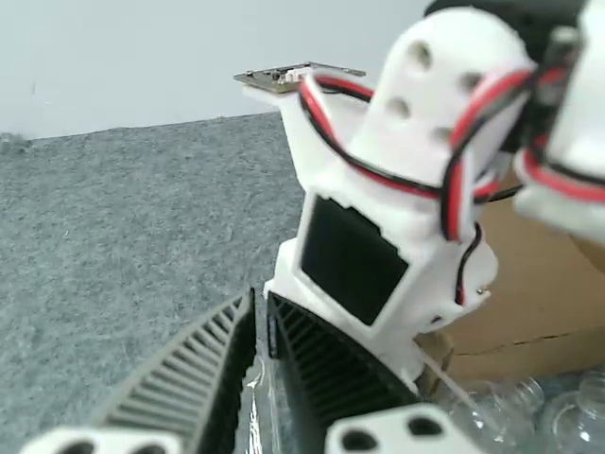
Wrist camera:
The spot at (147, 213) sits 41.9cm from the camera.
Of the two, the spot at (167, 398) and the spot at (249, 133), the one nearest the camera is the spot at (167, 398).
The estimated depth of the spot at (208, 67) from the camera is 53.7cm.
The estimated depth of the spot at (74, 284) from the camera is 36.3cm.
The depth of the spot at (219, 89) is 55.8cm.
